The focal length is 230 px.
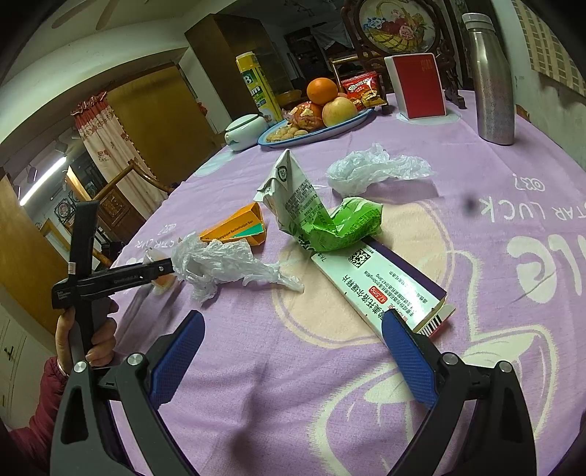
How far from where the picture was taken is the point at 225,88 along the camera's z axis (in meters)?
1.939

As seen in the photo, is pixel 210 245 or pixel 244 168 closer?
pixel 210 245

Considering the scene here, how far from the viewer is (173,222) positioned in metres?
0.424

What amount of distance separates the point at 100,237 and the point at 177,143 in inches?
106.72

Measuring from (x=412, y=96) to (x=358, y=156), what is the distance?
11.72 inches

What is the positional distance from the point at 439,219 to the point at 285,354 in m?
0.173

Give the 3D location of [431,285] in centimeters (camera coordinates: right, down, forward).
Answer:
(7.9, 2.0, 11.2)

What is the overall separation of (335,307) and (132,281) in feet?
0.637

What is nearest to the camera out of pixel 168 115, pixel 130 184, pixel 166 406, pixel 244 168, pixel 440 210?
pixel 166 406

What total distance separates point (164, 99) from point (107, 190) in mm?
1552

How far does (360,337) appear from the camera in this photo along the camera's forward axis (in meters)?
0.135

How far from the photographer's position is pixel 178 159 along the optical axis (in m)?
1.956

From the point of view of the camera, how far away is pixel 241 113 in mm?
2151

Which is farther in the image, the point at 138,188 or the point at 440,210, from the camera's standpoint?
the point at 138,188

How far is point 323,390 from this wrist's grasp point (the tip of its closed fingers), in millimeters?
53

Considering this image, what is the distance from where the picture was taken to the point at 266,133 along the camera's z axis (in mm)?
590

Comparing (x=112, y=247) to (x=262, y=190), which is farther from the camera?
(x=112, y=247)

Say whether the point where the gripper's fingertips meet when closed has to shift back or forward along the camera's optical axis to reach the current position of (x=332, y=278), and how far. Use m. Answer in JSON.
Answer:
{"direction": "forward", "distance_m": 0.027}

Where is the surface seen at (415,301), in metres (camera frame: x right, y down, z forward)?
(0.067, 0.028, 0.111)

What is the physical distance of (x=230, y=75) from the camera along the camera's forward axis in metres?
1.800

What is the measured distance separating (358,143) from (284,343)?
1.126ft

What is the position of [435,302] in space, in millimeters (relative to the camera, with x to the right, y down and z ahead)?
(77, 29, 104)

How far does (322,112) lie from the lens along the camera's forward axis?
432 millimetres

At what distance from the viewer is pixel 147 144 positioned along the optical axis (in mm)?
1606

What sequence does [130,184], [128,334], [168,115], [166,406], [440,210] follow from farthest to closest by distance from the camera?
[168,115]
[130,184]
[128,334]
[440,210]
[166,406]

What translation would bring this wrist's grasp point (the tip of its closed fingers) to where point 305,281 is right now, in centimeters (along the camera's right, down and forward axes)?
(0.8, -1.0, 6.0)

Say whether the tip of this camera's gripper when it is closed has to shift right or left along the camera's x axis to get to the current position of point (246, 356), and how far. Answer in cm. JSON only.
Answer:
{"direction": "left", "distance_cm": 3.8}
